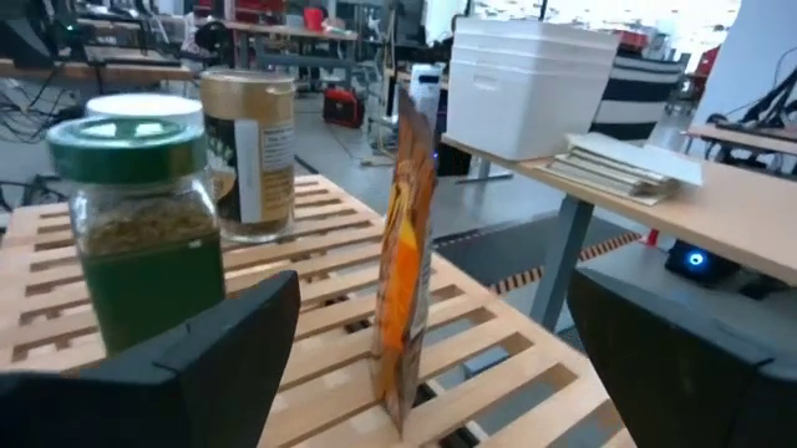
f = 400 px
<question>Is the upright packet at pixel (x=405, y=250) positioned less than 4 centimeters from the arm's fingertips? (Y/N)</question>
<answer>Y.</answer>
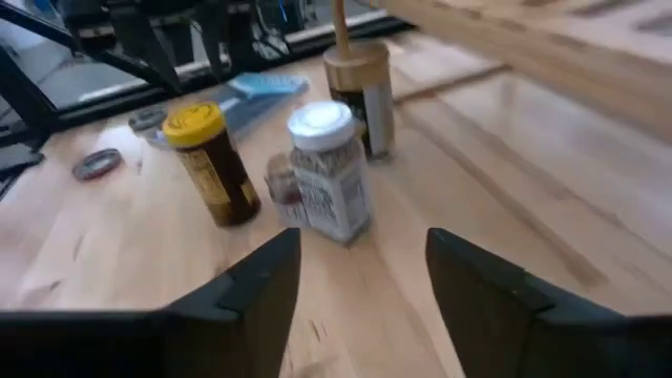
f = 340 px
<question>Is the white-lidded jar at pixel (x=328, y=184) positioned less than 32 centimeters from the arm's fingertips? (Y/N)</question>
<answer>Y.</answer>
